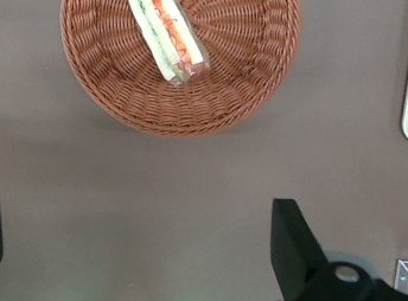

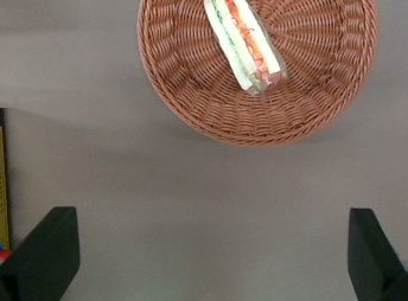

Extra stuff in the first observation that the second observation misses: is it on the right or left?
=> Right.
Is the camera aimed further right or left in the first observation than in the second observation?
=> Right.
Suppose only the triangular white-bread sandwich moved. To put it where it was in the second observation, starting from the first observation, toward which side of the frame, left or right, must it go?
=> Right.
